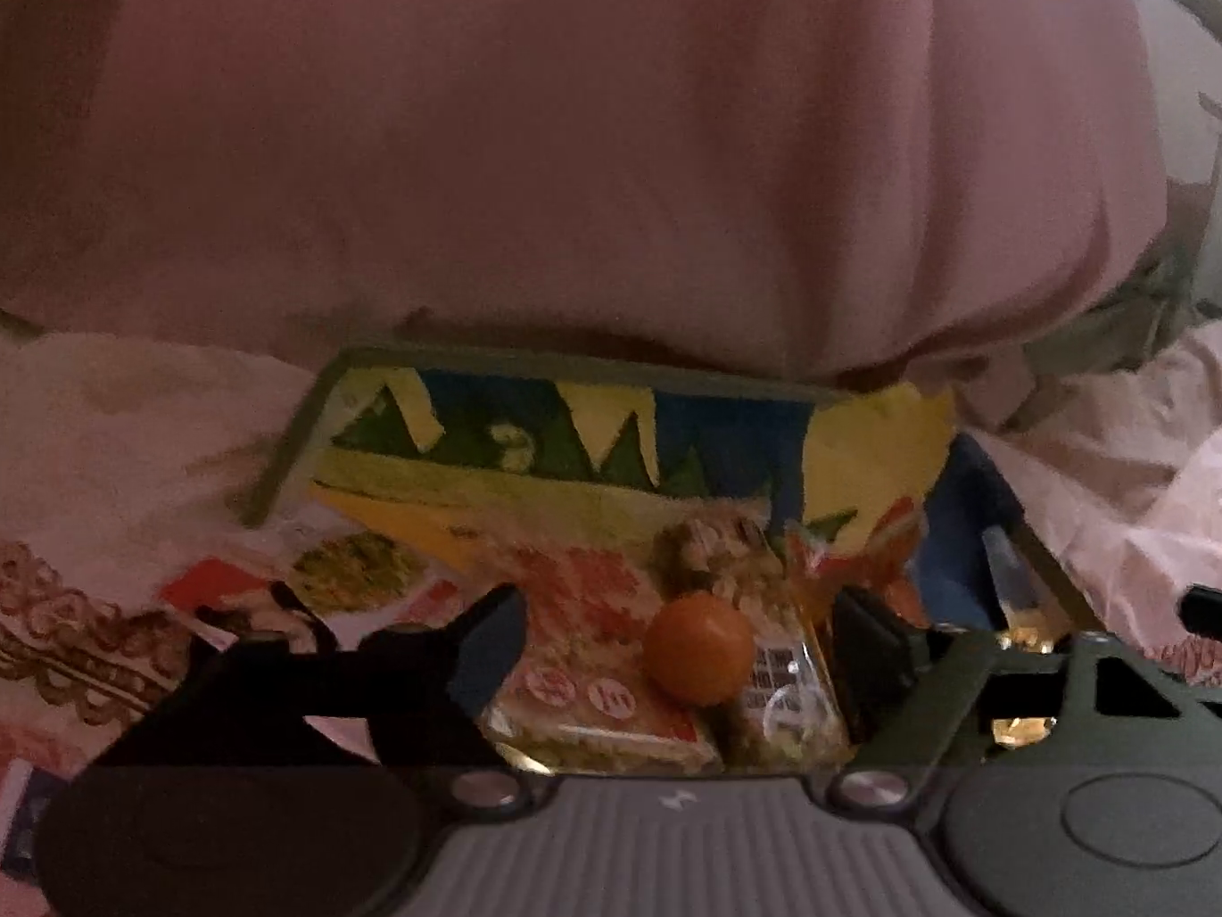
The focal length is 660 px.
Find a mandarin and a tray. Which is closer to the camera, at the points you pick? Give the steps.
Mandarin: at (697, 648), depth: about 18.5 cm
Tray: at (531, 364), depth: about 35.5 cm
Depths: 18.5 < 35.5
Closer to the camera: mandarin
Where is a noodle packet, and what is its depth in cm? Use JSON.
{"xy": [584, 674], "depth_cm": 17.6}
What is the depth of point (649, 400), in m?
0.370
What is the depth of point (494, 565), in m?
0.200
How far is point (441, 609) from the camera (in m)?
0.200
